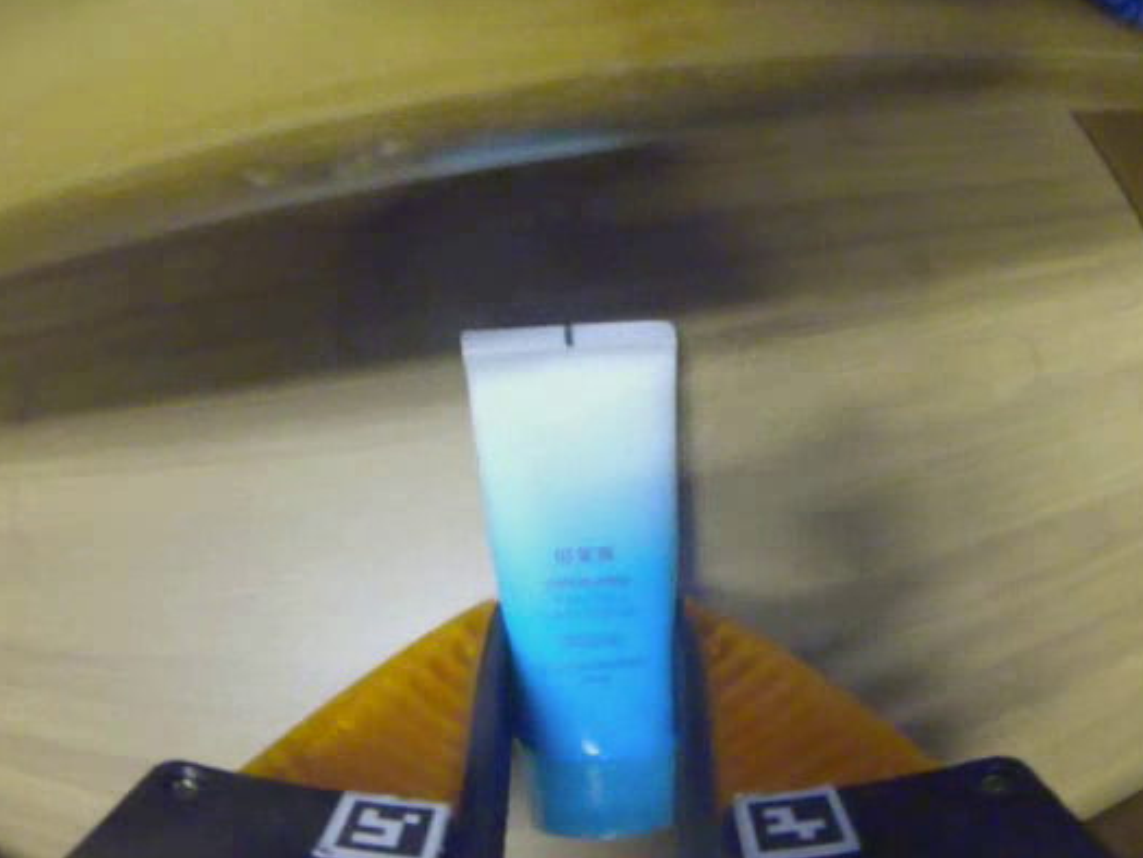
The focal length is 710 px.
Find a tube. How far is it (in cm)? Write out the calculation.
Pixel: (615, 519)
Edge pixels: (499, 586), (675, 576)
Size in pixels = √((675 - 499)² + (586 - 576)²) = 176 px
Real size ≈ 3.4 cm
Distance = focal length · real size / size in pixels = 710 · 3.4 / 176 = 13.7 cm
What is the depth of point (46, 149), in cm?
6.7
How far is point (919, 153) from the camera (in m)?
0.211
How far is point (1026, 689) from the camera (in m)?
0.139
